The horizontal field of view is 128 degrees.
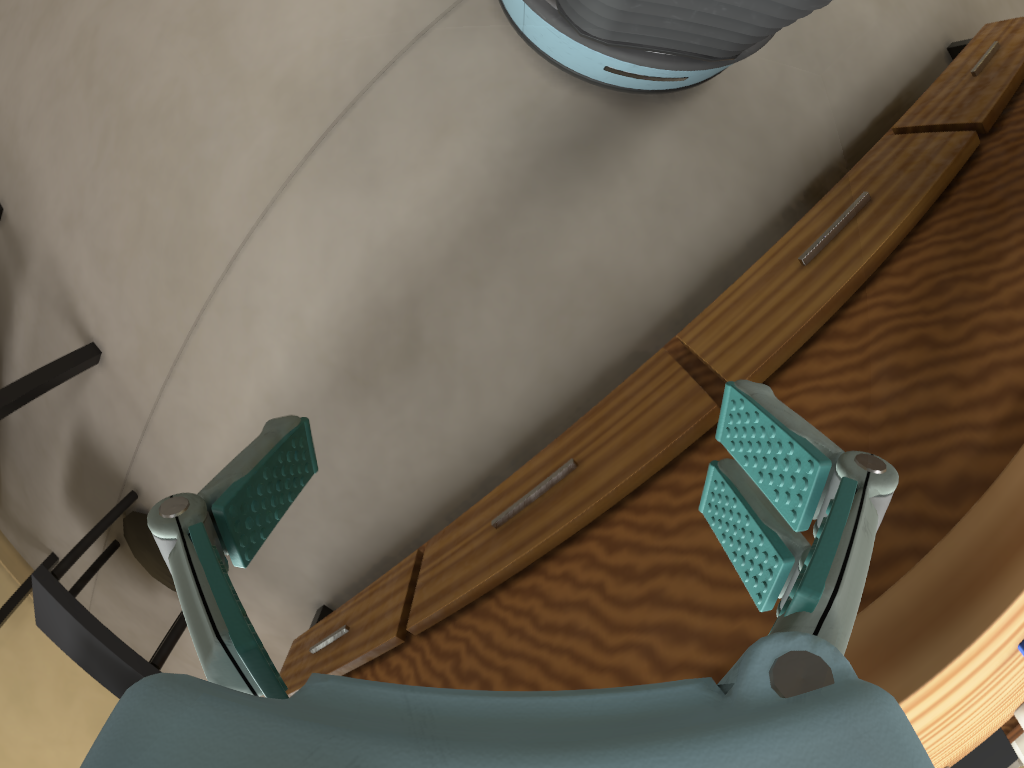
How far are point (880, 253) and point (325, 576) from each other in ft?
4.918

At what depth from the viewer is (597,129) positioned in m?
0.776

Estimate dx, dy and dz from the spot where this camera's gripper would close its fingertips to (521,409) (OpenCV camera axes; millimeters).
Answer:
(20, 37, 868)

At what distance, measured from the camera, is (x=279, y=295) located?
90.2 cm

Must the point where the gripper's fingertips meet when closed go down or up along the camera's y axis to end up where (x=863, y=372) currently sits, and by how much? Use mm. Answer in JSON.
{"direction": "up", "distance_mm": 31}

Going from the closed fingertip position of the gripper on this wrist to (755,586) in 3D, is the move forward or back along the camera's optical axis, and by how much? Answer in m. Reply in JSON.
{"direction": "back", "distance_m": 0.033}

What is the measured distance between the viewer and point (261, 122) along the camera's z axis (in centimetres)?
75.8

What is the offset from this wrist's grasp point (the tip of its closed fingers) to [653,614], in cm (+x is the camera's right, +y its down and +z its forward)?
(14.3, 21.4, 27.8)

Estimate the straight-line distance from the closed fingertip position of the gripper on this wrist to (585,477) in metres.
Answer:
0.544

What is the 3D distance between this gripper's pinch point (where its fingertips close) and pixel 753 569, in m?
0.074

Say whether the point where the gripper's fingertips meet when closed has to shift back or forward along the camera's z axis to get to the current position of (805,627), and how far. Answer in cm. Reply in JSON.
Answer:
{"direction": "back", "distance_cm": 8.4}

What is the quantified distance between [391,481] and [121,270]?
93.2 centimetres

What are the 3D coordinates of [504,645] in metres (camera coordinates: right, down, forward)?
(-0.010, 0.344, 0.534)

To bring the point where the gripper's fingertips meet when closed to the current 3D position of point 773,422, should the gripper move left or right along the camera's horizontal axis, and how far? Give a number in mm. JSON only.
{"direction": "right", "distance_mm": 61}

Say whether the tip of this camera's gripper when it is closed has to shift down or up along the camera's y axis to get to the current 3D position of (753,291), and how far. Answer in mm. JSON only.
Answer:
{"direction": "up", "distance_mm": 164}

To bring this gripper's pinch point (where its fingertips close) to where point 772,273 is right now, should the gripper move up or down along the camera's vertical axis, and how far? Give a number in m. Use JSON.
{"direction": "up", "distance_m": 0.193}

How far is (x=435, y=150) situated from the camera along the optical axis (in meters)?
0.796

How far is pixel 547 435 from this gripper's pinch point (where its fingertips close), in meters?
0.900

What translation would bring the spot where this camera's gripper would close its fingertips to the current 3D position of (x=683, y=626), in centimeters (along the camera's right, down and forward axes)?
(16.1, 21.0, 23.9)

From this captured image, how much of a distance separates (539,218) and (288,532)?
3.484ft
